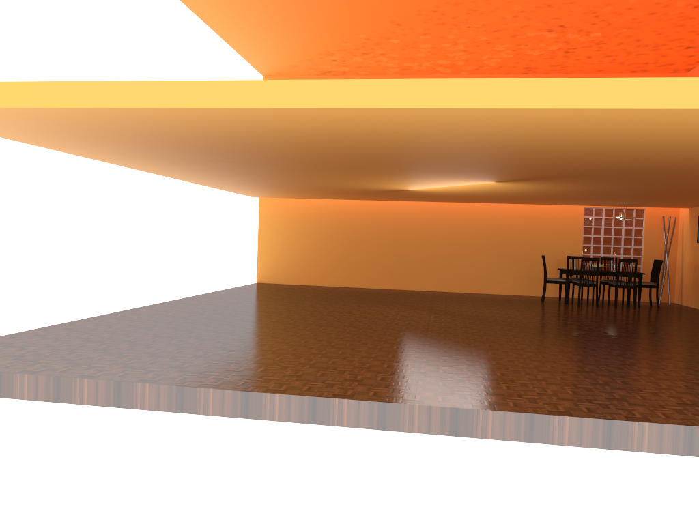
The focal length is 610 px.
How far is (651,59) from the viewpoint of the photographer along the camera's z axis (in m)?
10.3

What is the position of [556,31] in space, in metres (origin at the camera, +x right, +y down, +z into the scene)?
(3.12, -3.47, 9.12)

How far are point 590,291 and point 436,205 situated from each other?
3300 mm

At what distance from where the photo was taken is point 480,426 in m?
3.47

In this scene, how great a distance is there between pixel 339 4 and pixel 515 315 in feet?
16.1

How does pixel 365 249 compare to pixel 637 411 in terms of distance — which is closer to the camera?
pixel 637 411

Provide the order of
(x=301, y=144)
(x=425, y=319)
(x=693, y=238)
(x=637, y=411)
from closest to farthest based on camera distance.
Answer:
1. (x=637, y=411)
2. (x=301, y=144)
3. (x=425, y=319)
4. (x=693, y=238)

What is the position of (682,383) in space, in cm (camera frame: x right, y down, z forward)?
(239, 87, 434)

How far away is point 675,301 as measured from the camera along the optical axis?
1110 centimetres

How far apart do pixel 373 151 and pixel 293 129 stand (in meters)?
1.07

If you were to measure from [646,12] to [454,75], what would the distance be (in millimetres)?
3950

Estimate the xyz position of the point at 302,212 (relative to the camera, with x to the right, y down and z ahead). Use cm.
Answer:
(-94, -100, 1220)

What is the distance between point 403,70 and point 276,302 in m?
5.43

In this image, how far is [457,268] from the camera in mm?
11746

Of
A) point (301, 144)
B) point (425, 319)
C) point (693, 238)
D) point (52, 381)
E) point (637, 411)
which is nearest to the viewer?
point (637, 411)

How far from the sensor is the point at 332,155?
18.2 feet

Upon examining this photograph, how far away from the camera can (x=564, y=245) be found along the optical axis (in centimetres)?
1142

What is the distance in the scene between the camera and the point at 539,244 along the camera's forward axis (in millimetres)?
11489

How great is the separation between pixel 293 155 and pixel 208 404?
2721mm

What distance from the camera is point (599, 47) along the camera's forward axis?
9763 mm

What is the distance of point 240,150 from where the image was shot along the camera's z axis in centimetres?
544

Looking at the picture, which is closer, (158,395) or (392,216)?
(158,395)

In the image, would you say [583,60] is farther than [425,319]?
Yes
